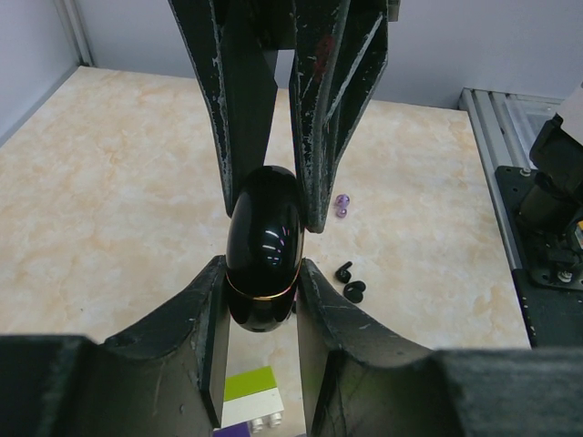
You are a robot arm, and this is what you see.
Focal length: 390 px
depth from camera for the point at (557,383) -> 33 mm.
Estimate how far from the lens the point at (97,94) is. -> 657 mm.
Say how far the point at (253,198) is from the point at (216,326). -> 42 mm.
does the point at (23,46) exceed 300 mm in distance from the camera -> Yes.
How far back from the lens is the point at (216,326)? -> 103 mm.
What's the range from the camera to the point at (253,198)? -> 126 mm.
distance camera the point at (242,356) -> 379 mm.
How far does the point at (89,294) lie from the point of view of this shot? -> 407 mm.
